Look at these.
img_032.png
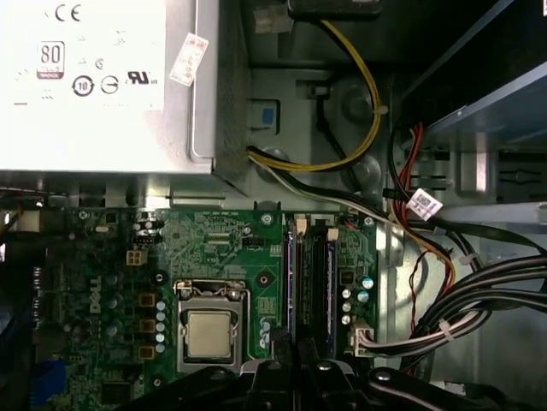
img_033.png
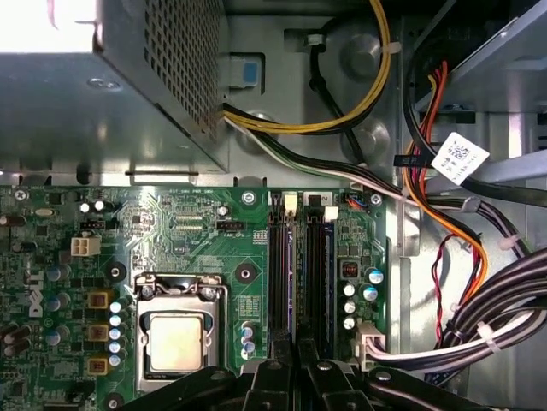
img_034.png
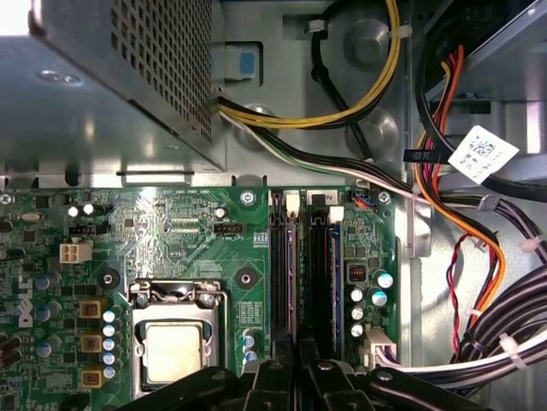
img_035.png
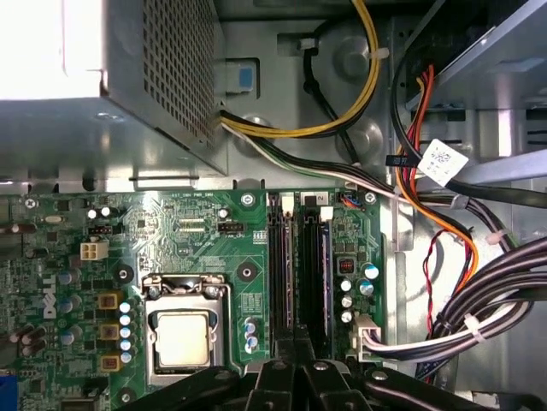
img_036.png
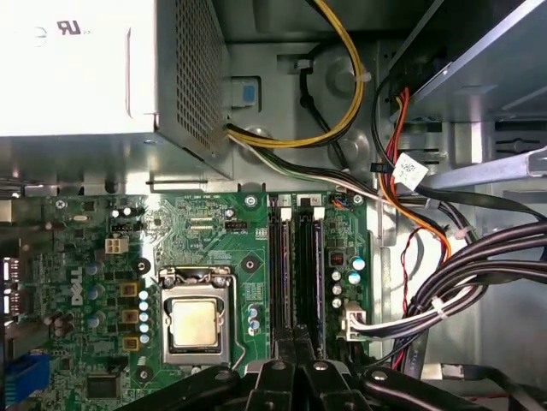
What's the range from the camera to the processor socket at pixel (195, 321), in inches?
Maybe 8.9 inches.
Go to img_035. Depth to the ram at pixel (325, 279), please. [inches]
The depth is 7.3 inches.
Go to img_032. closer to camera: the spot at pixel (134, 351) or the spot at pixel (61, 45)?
The spot at pixel (61, 45).
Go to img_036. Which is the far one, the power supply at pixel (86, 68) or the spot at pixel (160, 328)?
My answer is the spot at pixel (160, 328).
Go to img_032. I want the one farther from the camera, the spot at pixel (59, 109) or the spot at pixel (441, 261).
I'd go with the spot at pixel (441, 261).
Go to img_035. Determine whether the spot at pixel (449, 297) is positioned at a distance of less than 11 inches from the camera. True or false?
true
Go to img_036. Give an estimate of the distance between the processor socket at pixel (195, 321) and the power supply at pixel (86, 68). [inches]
They're about 6.9 inches apart.
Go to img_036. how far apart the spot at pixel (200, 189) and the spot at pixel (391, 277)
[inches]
Best guess: 5.9 inches.
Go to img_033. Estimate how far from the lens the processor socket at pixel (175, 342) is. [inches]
That's 7.3 inches.
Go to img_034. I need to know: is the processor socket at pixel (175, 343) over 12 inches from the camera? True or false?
false
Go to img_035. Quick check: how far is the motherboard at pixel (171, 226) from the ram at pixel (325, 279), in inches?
Around 3.8 inches, point to point.
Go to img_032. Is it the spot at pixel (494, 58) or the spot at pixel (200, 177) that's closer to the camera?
The spot at pixel (200, 177) is in front.
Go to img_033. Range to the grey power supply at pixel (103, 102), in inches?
Approximately 3.1 inches.
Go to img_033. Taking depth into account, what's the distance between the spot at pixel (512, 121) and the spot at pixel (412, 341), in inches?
My estimate is 5.7 inches.
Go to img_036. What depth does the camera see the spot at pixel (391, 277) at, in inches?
Close to 9.5 inches.
